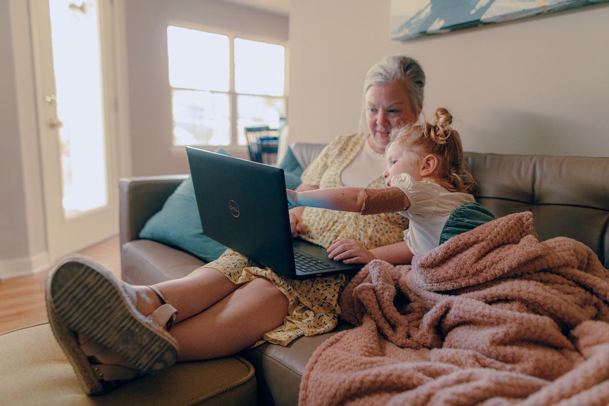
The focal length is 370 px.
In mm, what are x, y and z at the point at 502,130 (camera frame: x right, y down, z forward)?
(729, -268, 1371)

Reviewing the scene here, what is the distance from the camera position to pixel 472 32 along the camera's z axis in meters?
1.42

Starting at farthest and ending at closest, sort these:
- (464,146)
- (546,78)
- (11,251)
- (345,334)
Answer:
(11,251) → (464,146) → (546,78) → (345,334)

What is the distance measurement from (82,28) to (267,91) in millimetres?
2880

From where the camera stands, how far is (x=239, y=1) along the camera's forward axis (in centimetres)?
480

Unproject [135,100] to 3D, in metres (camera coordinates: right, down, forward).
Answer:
(-1.86, -1.13, 4.10)

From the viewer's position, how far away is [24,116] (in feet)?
7.48

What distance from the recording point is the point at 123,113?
358 cm

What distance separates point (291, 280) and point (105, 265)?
2072 mm

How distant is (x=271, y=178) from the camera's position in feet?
2.47

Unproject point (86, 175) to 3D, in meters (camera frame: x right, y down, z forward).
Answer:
(-1.78, -0.23, 3.04)

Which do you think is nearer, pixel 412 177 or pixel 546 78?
pixel 412 177

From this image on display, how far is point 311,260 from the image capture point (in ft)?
3.33

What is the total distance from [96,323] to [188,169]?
432cm

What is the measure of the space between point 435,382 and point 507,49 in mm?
1242

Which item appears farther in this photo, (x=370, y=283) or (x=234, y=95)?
(x=234, y=95)

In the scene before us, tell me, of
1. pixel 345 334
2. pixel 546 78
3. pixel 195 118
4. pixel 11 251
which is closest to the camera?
pixel 345 334

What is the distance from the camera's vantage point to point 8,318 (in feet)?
5.81

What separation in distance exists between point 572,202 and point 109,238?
333cm

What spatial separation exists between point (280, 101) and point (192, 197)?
4.41m

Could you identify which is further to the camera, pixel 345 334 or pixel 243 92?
pixel 243 92

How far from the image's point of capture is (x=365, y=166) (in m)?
1.35

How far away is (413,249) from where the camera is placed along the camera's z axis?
103 cm
